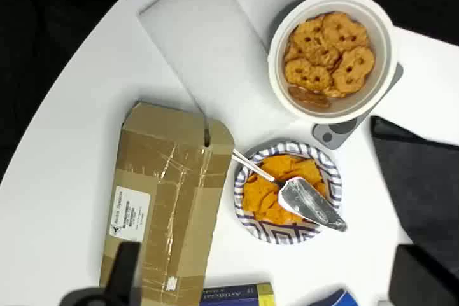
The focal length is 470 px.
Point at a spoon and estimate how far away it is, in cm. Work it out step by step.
Location: (303, 202)
Opposite edges: (278, 201), (301, 177)
Apparent size = √((301 − 278)² + (201 − 177)²) = 33 px
True size ≈ 4.5 cm
Depth = focal length × true size / apparent size = 470 × 4.5 / 33 = 64.1 cm
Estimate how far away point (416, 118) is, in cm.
63.7
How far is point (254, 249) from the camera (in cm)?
71.8
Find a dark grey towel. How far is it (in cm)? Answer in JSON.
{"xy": [456, 207], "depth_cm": 66.3}
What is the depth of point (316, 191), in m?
0.647
